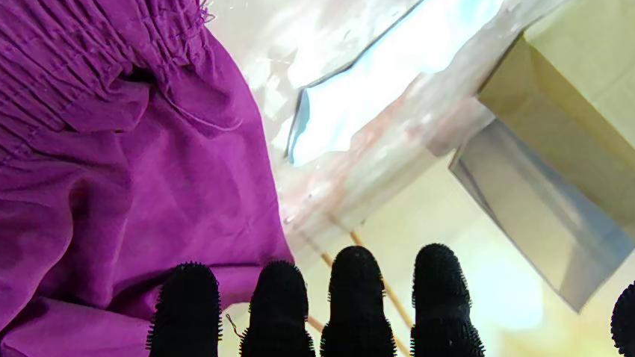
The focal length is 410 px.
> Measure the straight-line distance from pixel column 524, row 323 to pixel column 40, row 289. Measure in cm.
72.5
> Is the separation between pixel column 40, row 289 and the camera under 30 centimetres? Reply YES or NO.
YES.
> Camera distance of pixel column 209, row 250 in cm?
28.5
